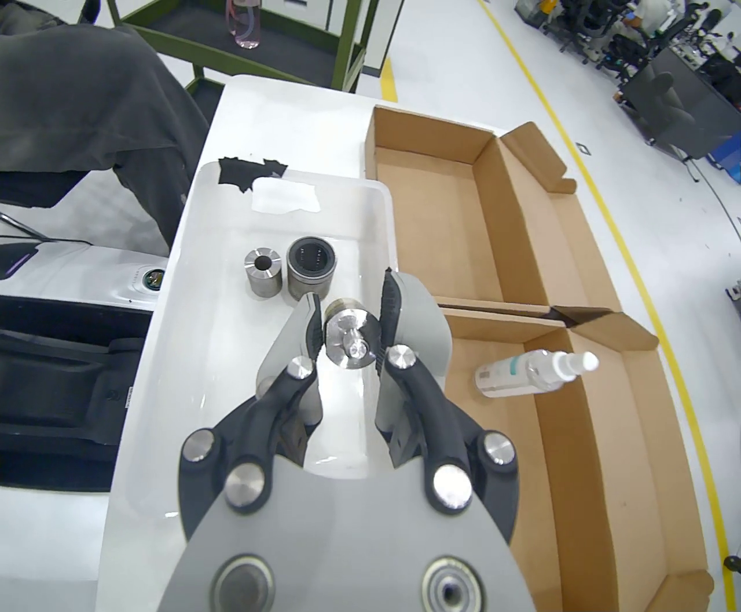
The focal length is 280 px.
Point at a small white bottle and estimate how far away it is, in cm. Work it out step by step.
Position in the image: (539, 370)
Opposite edges: (532, 350), (540, 392)
Apparent size = √((540 − 532)² + (392 − 350)²) = 43 px
Physical size ≈ 4.0 cm
Distance from the camera = focal length × physical size ÷ apparent size = 280 × 4.0 ÷ 43 = 26.0 cm
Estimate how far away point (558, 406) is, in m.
0.313
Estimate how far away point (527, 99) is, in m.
2.087
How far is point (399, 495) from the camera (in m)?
0.056
